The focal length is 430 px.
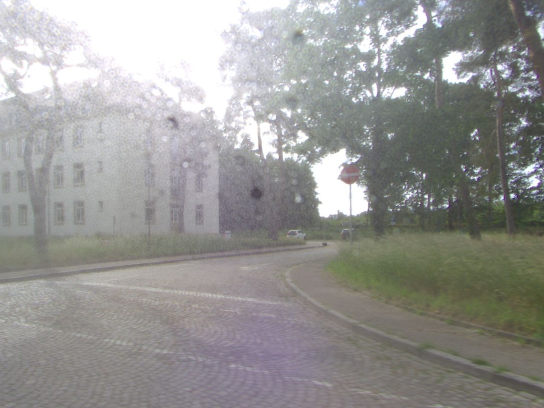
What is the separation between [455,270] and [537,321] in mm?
2522

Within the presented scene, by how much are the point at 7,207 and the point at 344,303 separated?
157ft

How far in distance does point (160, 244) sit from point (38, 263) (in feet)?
27.3

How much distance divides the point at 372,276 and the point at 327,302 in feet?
6.60

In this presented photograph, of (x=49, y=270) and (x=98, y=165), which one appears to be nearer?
(x=49, y=270)

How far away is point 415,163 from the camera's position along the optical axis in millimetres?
18503

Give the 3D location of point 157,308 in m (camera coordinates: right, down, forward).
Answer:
(-2.28, 1.98, 8.27)

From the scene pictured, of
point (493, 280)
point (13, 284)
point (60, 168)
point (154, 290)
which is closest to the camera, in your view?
point (493, 280)

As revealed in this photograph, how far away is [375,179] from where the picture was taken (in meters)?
19.0

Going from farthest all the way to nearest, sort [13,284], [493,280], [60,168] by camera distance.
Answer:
[60,168] > [13,284] > [493,280]

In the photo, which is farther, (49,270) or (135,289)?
(49,270)

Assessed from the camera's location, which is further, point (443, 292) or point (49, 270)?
point (49, 270)

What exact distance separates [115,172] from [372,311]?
3401 centimetres

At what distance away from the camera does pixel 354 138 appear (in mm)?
18865

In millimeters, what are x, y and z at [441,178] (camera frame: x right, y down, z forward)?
(6819, -953, 18662)

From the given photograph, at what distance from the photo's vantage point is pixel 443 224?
274ft

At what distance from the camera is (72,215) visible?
4005cm

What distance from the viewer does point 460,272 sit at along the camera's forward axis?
26.3 feet

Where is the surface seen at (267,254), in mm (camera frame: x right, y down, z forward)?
(-340, 3038, 26786)

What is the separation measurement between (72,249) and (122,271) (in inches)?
184

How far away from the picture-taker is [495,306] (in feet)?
22.5

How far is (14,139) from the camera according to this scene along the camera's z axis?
44456 millimetres

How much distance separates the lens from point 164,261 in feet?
65.5
